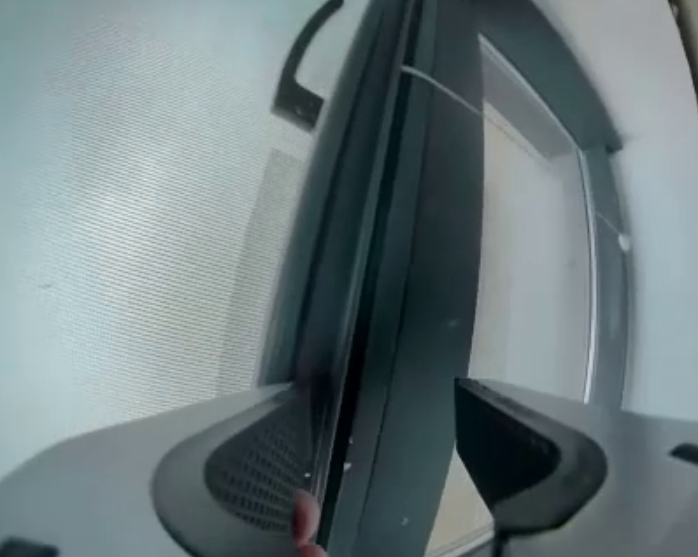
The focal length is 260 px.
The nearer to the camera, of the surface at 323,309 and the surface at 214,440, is the surface at 214,440.
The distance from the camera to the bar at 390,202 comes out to 12.9 cm.
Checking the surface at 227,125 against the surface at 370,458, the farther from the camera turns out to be the surface at 227,125.
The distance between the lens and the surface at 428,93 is 15.3 cm.
